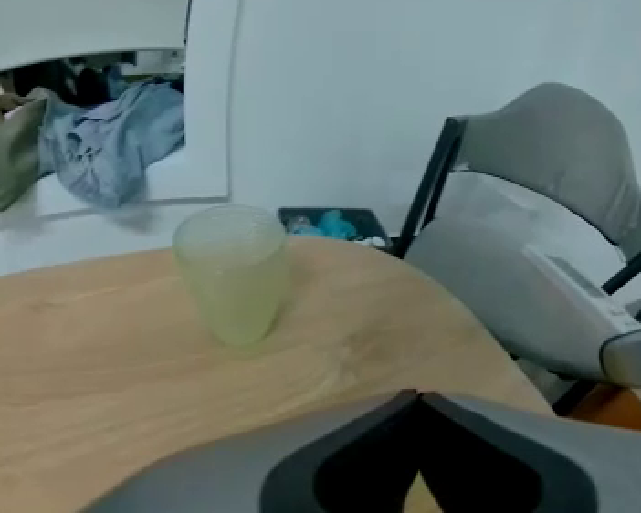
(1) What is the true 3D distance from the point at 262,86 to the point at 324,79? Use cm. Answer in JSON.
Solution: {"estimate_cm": 14.4}
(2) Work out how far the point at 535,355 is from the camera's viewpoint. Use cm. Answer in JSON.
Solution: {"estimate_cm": 26.2}
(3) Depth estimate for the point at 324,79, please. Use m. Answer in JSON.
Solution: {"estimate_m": 0.616}
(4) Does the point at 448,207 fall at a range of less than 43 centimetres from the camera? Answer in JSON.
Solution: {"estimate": false}
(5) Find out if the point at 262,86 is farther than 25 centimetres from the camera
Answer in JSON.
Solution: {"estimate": true}
